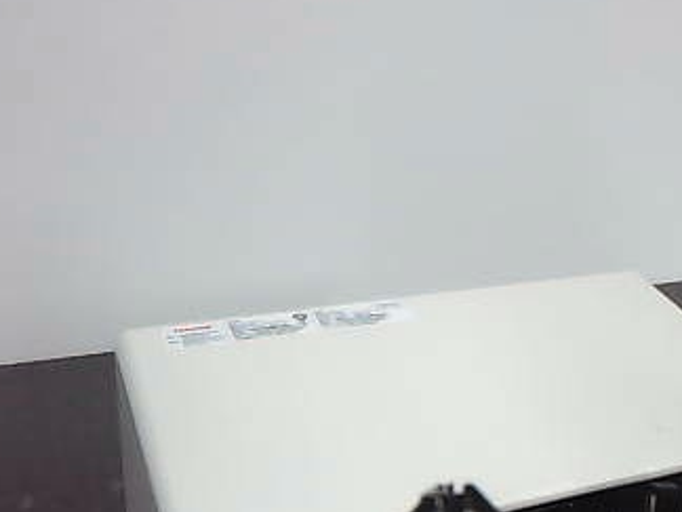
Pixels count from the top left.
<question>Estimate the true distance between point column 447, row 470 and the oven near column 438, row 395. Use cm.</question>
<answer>About 6.6 centimeters</answer>
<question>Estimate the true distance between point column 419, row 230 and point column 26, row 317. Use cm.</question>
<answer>About 37.2 centimeters</answer>
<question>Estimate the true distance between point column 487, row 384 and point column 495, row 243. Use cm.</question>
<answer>About 48.4 centimeters</answer>
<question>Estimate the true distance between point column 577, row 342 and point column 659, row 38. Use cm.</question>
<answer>About 48.7 centimeters</answer>
